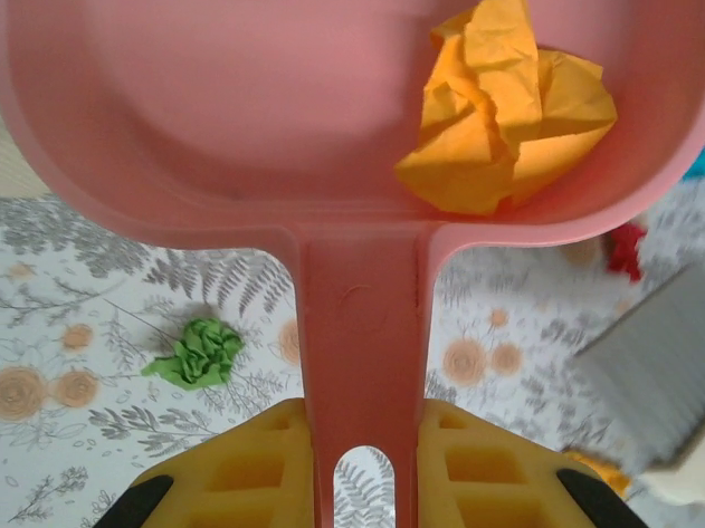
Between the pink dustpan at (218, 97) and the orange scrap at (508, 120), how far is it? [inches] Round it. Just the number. 3
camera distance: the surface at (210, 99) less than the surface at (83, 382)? Yes.
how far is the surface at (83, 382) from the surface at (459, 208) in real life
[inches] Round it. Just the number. 13
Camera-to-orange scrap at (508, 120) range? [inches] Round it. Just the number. 4
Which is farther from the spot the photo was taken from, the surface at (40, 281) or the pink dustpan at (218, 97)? surface at (40, 281)
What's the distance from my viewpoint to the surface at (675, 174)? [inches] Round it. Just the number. 3
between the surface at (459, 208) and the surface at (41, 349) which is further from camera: surface at (41, 349)
